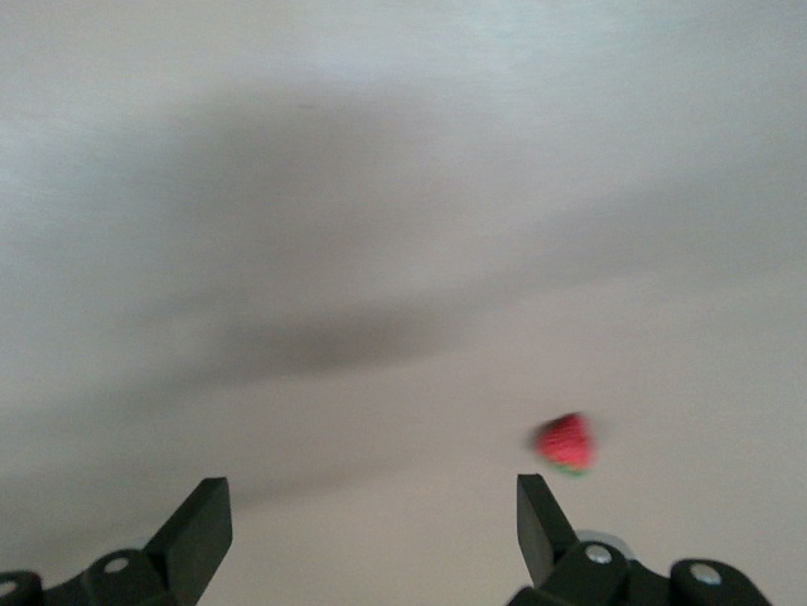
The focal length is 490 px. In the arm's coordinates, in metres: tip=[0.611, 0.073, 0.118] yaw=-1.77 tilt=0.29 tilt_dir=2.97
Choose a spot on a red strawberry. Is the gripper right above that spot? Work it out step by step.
Red strawberry: at (564, 441)
Spot straight below the gripper: (383, 320)
Gap right in the image ≈ 0.114 m
Gap up in the image ≈ -0.087 m
Image right, in the arm's axes = (cos(yaw), sin(yaw)) = (cos(-1.77), sin(-1.77)) = (-0.198, -0.980)
Image up, in the arm's axes = (-sin(yaw), cos(yaw)) = (0.980, -0.198)
Move = gap right · image right + gap up · image up = 0.114 · (-0.198, -0.980) + (-0.087) · (0.980, -0.198) = (-0.108, -0.094) m
Goal = tip + move = (0.611, 0.073) + (-0.108, -0.094) = (0.503, -0.021) m
Distance to move = √((-0.108)² + (-0.094)²) = 0.143 m
Lined up (within 0.02 m)? 0.143 ≥ 0.02, so no
